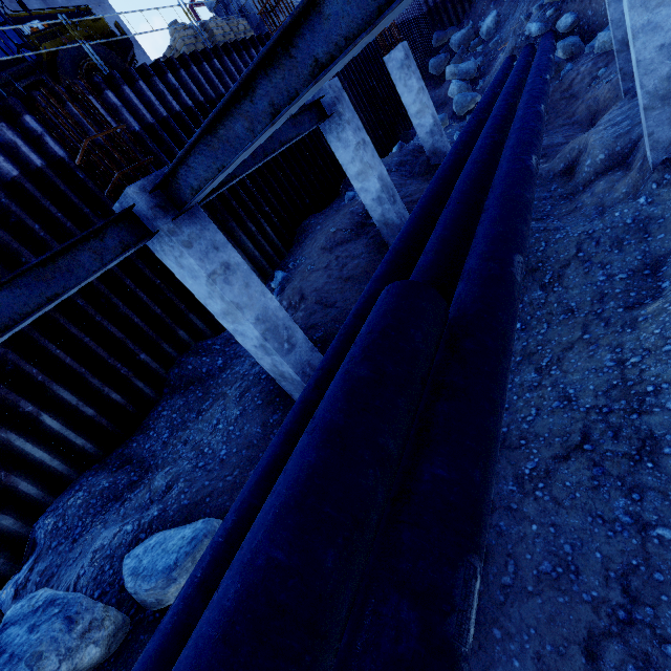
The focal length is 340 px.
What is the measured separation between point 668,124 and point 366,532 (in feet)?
24.0

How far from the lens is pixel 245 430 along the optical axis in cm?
588

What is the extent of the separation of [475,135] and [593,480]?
9.33m

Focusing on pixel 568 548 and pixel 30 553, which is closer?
pixel 568 548

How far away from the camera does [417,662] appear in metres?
1.63

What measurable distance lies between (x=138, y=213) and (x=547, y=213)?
8.07 meters

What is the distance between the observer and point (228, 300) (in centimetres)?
446

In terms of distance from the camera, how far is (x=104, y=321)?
23.6 ft

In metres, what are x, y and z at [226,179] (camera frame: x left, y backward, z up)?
(1.62, -5.02, 2.33)

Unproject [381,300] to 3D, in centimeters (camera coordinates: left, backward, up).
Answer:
(-41, -303, 32)

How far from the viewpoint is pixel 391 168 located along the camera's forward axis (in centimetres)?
1247

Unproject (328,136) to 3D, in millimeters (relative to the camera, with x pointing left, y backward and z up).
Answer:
(151, -7434, 4402)

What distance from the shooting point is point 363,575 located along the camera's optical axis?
6.06 feet

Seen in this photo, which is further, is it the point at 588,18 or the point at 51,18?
the point at 588,18

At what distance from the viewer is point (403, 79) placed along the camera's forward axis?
33.8 feet

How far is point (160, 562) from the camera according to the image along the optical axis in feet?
12.8

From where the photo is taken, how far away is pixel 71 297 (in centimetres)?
684

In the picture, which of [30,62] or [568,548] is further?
[30,62]

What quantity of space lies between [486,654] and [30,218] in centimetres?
948

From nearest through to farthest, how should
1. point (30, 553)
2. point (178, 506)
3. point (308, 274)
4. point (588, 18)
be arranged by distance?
point (178, 506) < point (30, 553) < point (308, 274) < point (588, 18)

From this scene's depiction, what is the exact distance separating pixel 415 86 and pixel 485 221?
27.5 feet

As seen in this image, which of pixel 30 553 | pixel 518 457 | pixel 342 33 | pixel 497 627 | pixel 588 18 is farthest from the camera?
pixel 588 18

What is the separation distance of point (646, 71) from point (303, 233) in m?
8.72
